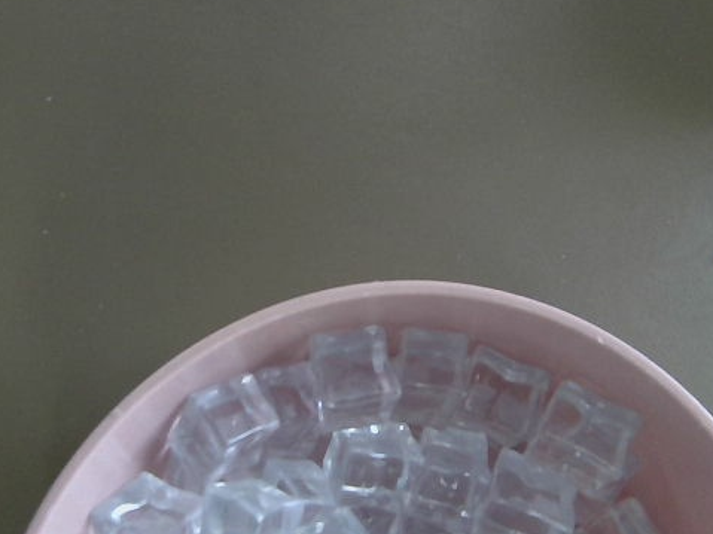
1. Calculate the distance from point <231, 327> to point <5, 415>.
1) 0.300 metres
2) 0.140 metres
2
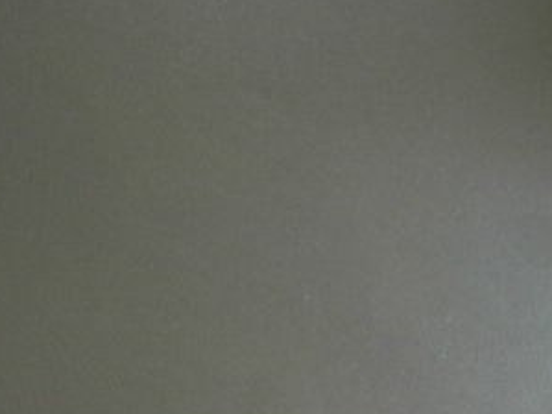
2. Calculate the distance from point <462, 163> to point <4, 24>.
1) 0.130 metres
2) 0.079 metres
1
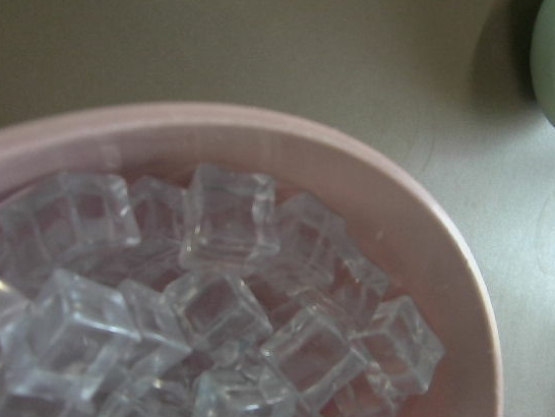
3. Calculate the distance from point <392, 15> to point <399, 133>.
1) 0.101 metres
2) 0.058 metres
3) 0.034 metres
2
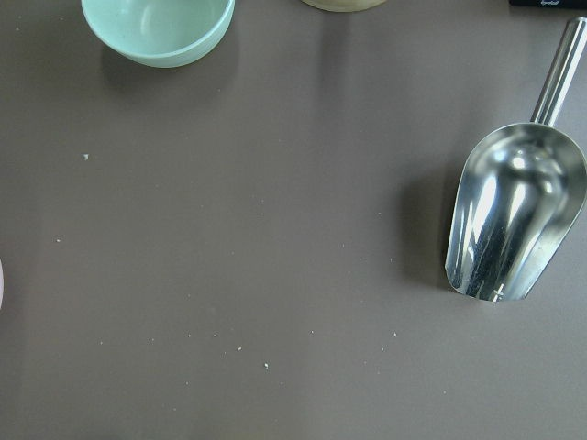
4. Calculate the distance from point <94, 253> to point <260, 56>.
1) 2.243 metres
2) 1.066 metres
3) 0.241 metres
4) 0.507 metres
3
